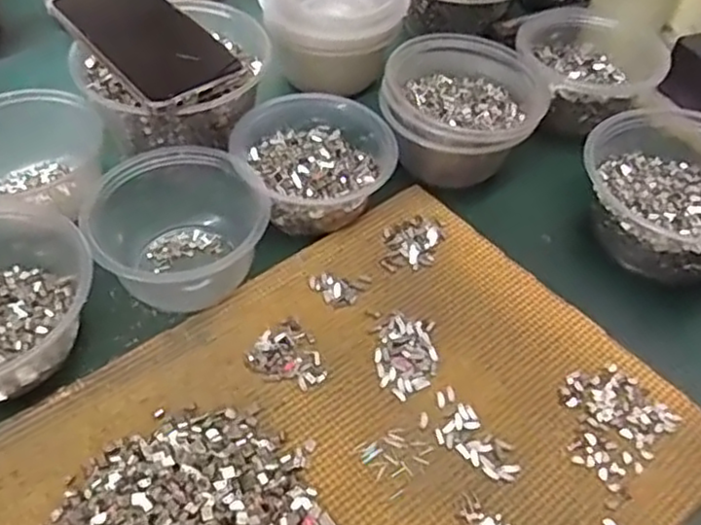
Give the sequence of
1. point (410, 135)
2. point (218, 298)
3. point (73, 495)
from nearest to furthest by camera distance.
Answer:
1. point (73, 495)
2. point (218, 298)
3. point (410, 135)

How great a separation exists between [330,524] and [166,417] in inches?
4.32

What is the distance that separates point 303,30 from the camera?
538 millimetres

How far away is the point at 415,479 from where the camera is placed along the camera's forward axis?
0.36m

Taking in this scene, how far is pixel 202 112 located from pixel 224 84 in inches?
0.96

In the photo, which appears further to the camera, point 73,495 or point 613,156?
point 613,156

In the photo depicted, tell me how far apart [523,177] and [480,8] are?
18.6cm

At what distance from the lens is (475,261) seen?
46.5cm

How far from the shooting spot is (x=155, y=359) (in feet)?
1.32

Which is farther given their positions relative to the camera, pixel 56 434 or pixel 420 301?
pixel 420 301

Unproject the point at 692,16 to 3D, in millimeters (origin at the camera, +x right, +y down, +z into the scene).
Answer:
(302, -218, 615)

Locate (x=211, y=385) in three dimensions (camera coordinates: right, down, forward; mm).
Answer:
(-82, 73, 392)

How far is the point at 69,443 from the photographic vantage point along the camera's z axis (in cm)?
36.4

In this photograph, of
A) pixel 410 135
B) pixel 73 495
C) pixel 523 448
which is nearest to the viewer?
pixel 73 495

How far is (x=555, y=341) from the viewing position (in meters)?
0.42

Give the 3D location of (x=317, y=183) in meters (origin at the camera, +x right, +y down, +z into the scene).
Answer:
(-0.023, -0.054, 0.459)

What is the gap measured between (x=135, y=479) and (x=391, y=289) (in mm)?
198

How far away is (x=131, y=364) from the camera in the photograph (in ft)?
1.30

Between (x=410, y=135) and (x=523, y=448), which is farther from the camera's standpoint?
(x=410, y=135)

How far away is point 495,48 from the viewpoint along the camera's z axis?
0.52 meters

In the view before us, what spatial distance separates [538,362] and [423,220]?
131 millimetres

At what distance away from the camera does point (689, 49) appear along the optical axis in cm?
57.5

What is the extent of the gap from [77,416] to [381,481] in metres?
0.17
